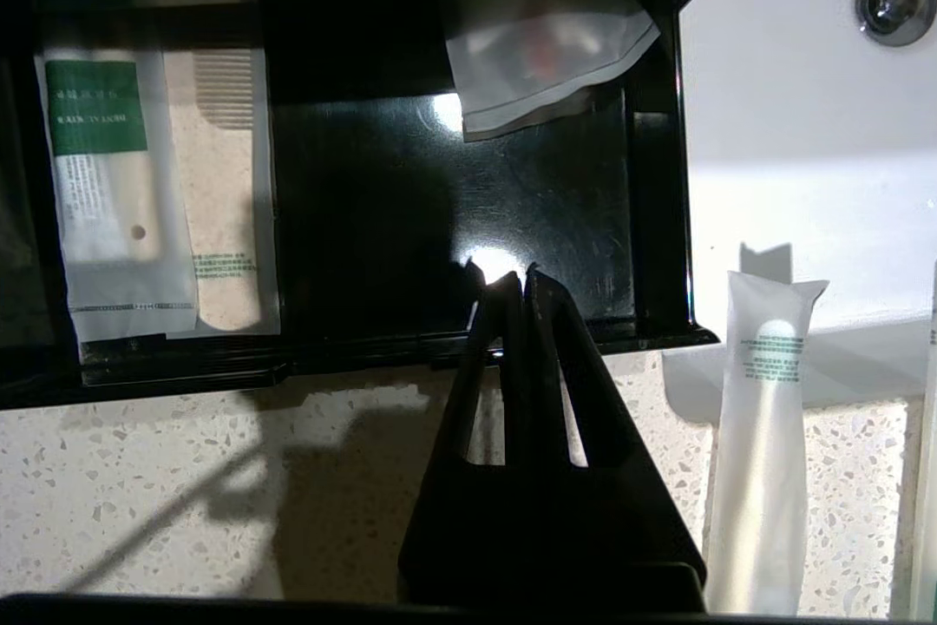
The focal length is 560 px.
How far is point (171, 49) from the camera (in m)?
0.178
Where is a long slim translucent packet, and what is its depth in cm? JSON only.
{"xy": [759, 502], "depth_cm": 22.1}
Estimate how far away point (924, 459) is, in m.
0.229
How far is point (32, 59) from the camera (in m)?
0.172
